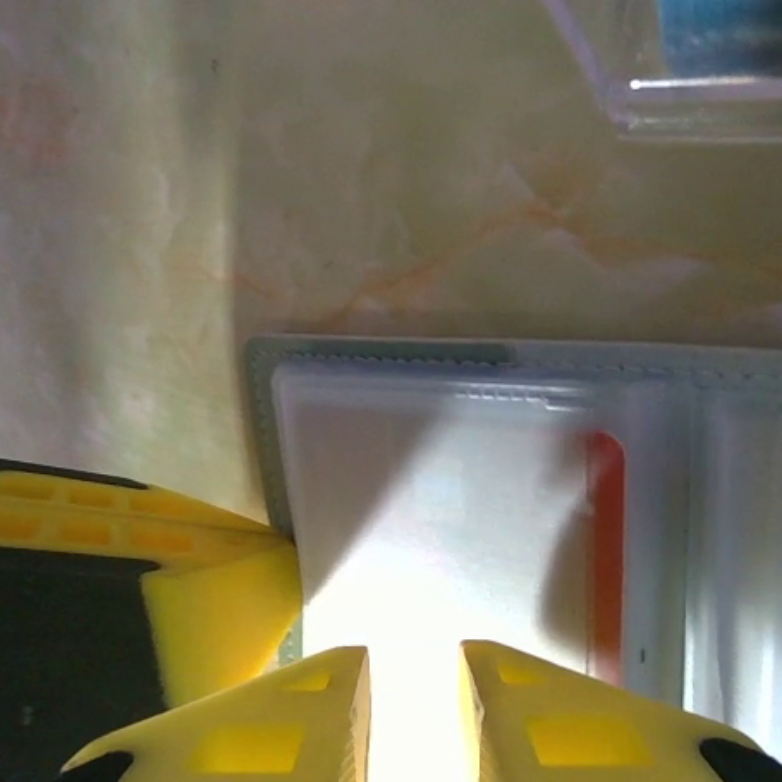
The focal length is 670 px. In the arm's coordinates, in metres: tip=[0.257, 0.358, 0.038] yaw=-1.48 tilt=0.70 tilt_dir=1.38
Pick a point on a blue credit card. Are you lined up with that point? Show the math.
Blue credit card: at (772, 38)
Going straight down, the gripper lands at: (470, 631)
Offset right in the image ≈ 0.034 m
Offset up in the image ≈ 0.076 m
Image right, in the arm's axes = (cos(yaw), sin(yaw)) = (cos(-1.48), sin(-1.48)) = (0.091, -0.996)
Image up, in the arm's axes = (-sin(yaw), cos(yaw)) = (0.996, 0.091)
Move = offset right · image right + offset up · image up = 0.034 · (0.091, -0.996) + 0.076 · (0.996, 0.091) = (0.079, -0.027) m
New position = tip + move = (0.257, 0.358) + (0.079, -0.027) = (0.336, 0.331) m
Length of the move = √(0.079² + (-0.027)²) = 0.083 m
Lined up (within 0.02 m)? 0.083 ≥ 0.02, so no
